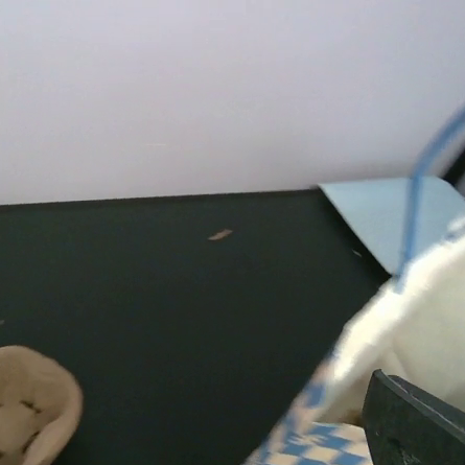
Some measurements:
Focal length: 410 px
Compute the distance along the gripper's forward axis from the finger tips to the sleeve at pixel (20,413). 19.5 cm.
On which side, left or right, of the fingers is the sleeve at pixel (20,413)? Left.
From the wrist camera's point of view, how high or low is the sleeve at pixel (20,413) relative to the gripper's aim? Down: 21.8 cm.
